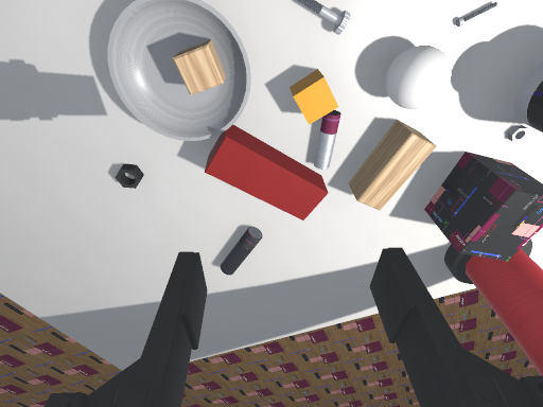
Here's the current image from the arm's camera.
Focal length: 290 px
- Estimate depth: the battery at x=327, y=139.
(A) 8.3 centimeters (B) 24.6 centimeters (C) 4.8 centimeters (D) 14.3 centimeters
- (B) 24.6 centimeters
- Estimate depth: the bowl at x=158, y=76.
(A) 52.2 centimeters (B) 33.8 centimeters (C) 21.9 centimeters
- (C) 21.9 centimeters
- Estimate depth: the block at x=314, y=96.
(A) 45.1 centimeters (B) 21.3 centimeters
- (B) 21.3 centimeters
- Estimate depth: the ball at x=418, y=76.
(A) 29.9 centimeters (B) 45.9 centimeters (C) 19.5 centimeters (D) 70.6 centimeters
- (C) 19.5 centimeters
